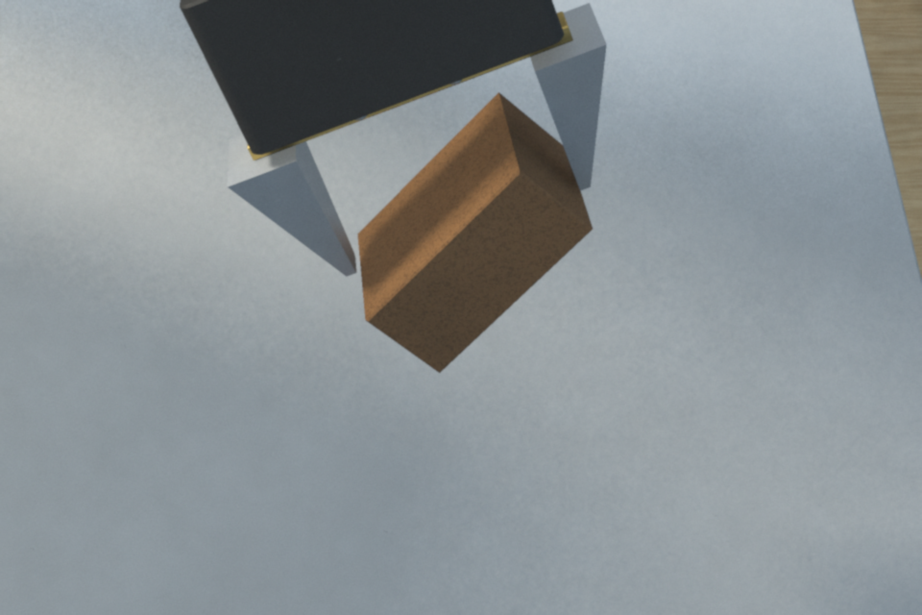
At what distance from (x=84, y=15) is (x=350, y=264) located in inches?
12.29

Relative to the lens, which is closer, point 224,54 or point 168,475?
point 224,54

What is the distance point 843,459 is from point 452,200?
0.29 metres

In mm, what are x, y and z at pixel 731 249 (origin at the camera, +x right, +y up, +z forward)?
(133, 29, 838)

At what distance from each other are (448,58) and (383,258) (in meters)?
0.09

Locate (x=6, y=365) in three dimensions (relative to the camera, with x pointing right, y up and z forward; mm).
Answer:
(-203, -26, 757)

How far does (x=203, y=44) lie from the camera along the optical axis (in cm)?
54.5

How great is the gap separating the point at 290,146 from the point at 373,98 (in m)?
0.04

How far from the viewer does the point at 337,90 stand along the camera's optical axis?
0.56 meters

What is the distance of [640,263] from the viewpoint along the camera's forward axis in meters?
0.83

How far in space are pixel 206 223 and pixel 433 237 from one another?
0.24 meters

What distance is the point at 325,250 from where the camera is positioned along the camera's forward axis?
0.60 m

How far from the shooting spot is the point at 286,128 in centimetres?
56.3

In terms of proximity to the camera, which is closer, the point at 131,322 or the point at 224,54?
the point at 224,54

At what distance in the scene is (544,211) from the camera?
1.884 feet

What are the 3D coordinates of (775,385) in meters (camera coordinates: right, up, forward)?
(0.150, -0.037, 0.807)

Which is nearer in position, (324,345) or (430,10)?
(430,10)

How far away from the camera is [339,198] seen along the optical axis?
82.0 centimetres

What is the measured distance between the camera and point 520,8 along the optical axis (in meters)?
0.55

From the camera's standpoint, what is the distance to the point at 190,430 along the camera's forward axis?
0.76 meters

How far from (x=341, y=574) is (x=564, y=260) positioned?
0.19 m
